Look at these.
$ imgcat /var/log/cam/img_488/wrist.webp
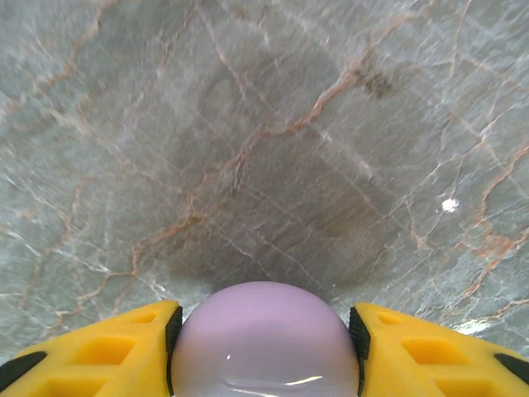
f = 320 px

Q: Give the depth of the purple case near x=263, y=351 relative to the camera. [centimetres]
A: Around 7.3 cm
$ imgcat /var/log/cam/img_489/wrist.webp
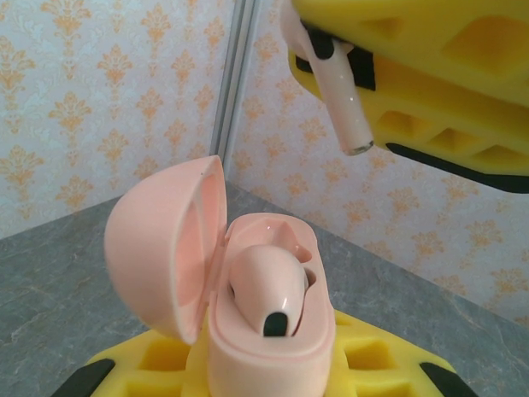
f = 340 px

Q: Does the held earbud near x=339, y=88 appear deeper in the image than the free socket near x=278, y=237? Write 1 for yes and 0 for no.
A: 0
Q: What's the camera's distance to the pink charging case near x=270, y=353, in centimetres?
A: Around 4.9 cm
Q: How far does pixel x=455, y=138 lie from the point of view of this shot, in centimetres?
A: Around 7.6 cm
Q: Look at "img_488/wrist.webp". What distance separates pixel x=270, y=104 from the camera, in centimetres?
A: Around 8.9 cm
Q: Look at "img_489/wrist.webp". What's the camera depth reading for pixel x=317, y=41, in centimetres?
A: Around 5.3 cm
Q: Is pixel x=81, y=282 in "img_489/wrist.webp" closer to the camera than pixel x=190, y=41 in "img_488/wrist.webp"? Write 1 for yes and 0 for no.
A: 0
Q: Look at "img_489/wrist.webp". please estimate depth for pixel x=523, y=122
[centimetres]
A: Around 6.5 cm
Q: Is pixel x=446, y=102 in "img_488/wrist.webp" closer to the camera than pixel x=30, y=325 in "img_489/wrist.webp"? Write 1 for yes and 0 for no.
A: 1
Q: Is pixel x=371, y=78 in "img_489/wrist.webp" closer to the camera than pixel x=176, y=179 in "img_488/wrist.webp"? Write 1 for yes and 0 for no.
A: 1
